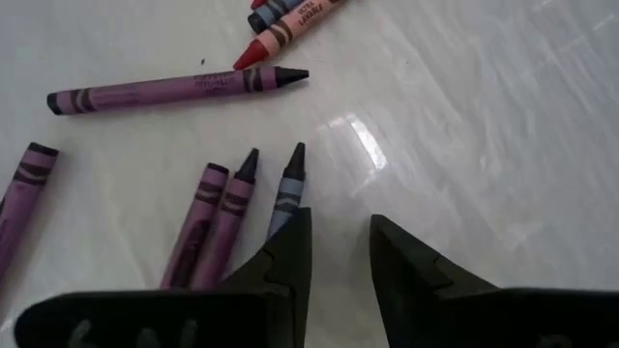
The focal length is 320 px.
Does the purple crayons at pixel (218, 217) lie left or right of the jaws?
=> left
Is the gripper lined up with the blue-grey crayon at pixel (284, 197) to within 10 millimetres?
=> No
